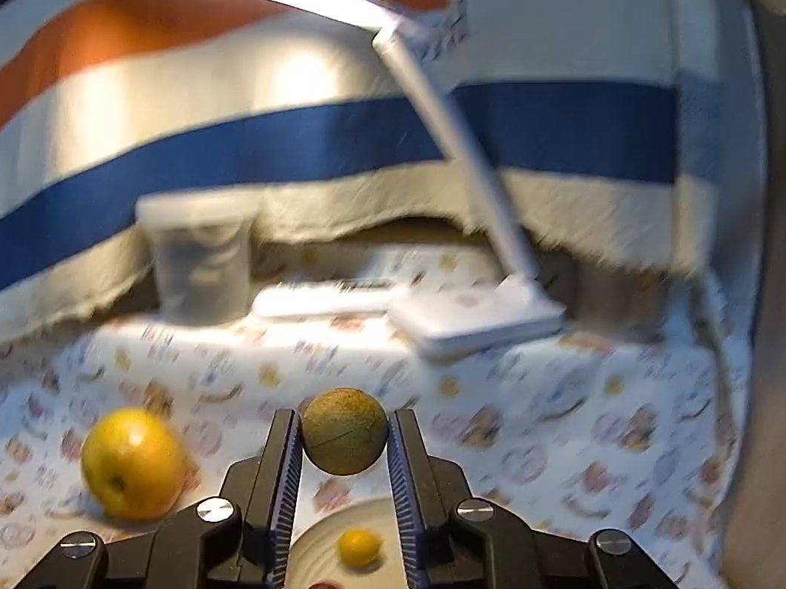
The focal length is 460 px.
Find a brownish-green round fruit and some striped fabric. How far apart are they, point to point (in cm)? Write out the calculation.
Brownish-green round fruit: pixel (345, 425), depth ≈ 11.3 cm
Striped fabric: pixel (9, 87), depth ≈ 28.7 cm
Difference across the image ≈ 36.4 cm
Depth difference = 28.7 − 11.3 = 17.4 cm
Total distance = √(difference across the image² + depth difference²) = √(36.4² + 17.4²) = 40.3 cm
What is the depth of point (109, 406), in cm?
37.5
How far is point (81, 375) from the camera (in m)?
0.37
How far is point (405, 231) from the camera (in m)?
0.43
